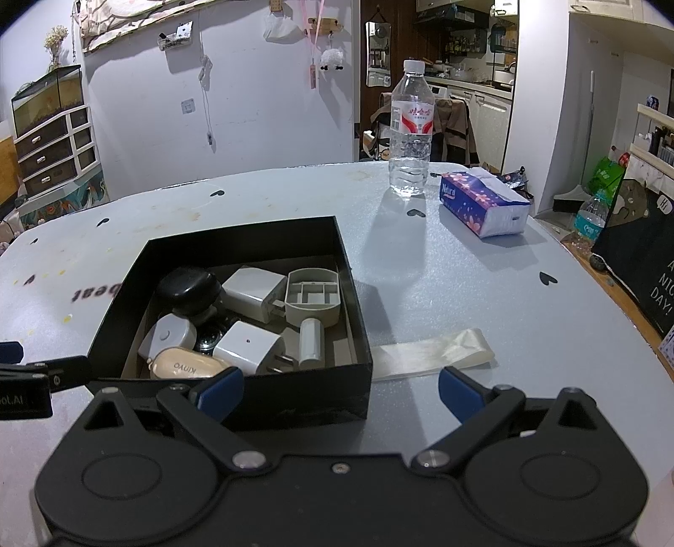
Query: Not the pixel distance, the real one: how far is the beige KINYO case at (185, 366) from the black oval case at (190, 290)? Report lengths in inches. Tell me briefly.
Result: About 3.0 in apart.
Query: Not the pixel distance, the real one: how far is the purple tissue pack at (485, 204) from the pale plastic strip at (434, 351)? Report lengths in inches. Tell me briefly.
Result: About 8.6 in apart.
Query: Not the pixel distance, the real one: how far is the black open box at (253, 404) from point (385, 227)? Report lengths in inches. Tell me briefly.
Result: About 11.8 in apart.
Query: Not the pixel distance, the real one: how far is point (417, 140) from point (292, 324)? Report lengths in inches. Tell me briefly.
Result: About 13.3 in apart.
Query: Not the pixel distance, the real one: how far is point (263, 46) from point (402, 528)? Report lengths in inches. Tell me briefly.
Result: About 50.7 in apart.
Query: Not the pixel distance, the real one: how far is point (303, 253) from point (340, 39)? Report lengths in inches. Tell me briefly.
Result: About 42.2 in apart.
